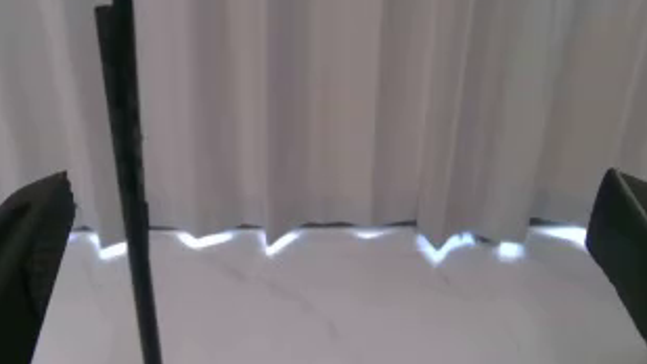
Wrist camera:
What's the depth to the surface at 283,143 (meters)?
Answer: 1.53
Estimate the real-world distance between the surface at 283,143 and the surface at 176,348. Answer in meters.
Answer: 0.51
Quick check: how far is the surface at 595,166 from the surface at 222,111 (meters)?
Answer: 0.88
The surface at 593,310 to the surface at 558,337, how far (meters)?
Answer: 0.14
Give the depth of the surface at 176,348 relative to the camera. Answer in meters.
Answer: 1.30
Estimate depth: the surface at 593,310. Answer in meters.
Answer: 1.49
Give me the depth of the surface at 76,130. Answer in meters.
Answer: 1.45
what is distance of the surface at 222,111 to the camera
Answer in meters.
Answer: 1.48
